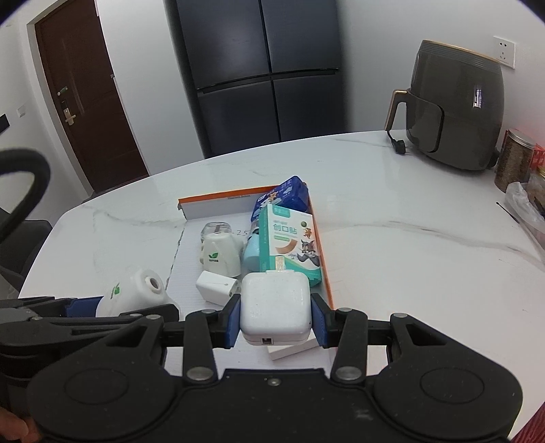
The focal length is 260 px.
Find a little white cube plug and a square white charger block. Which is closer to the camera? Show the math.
Little white cube plug: at (216, 285), depth ≈ 29.7 cm
Square white charger block: at (275, 307), depth ≈ 12.2 cm
Depths: 12.2 < 29.7
Answer: square white charger block
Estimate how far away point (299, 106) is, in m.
1.289
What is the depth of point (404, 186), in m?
0.462
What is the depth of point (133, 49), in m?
0.844
